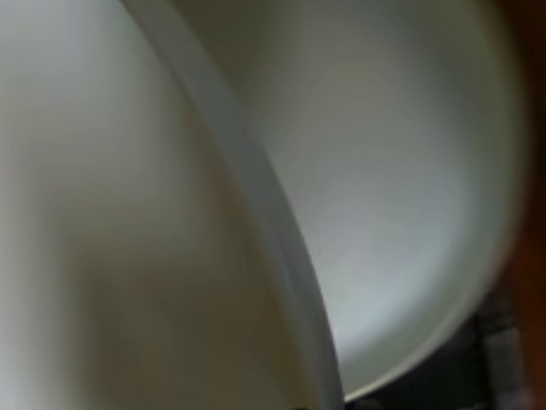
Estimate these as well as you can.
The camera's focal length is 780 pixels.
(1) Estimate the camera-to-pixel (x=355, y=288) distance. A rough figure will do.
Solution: About 29cm.
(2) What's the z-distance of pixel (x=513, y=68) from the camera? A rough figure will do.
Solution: About 32cm.
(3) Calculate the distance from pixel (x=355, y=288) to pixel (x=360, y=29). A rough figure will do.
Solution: About 10cm.
